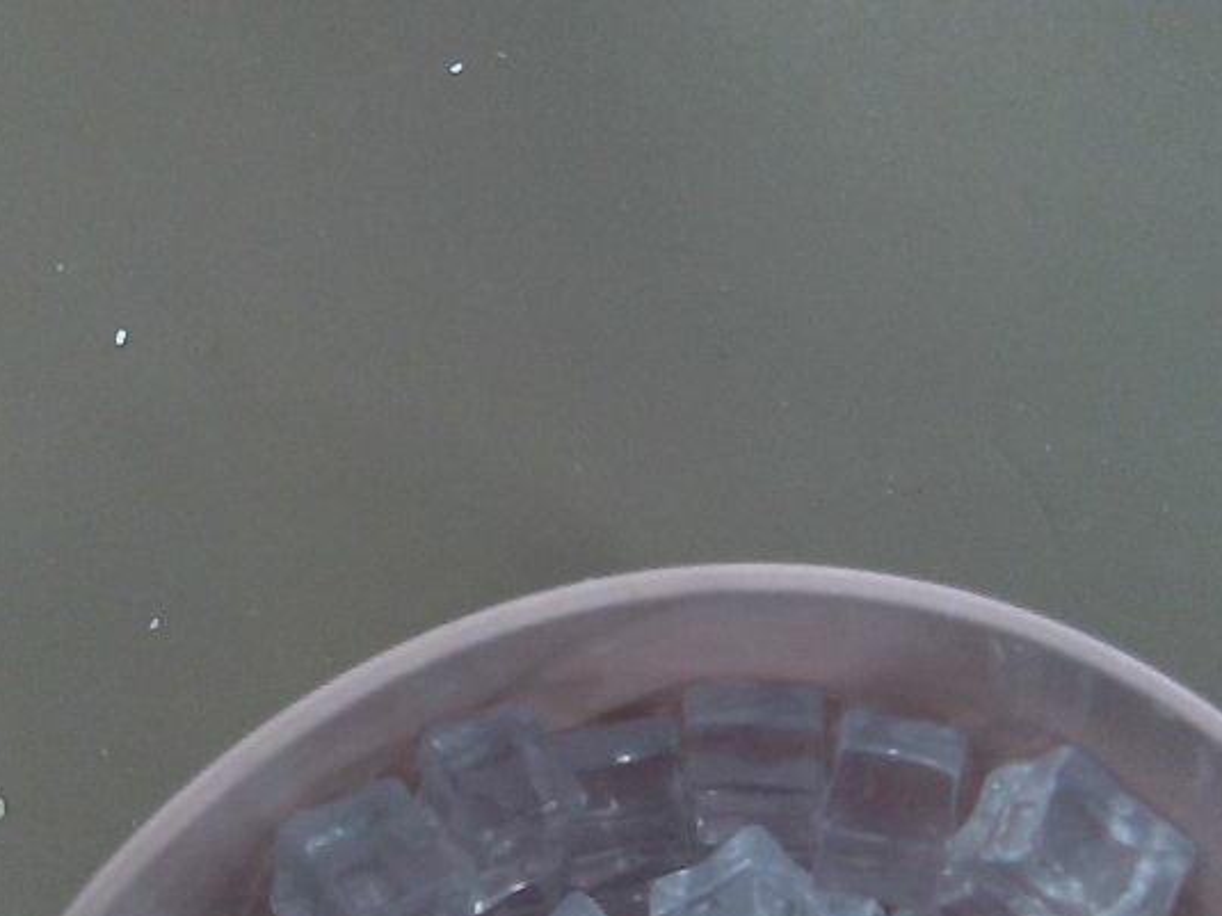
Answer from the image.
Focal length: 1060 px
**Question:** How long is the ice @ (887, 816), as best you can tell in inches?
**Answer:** 1.2

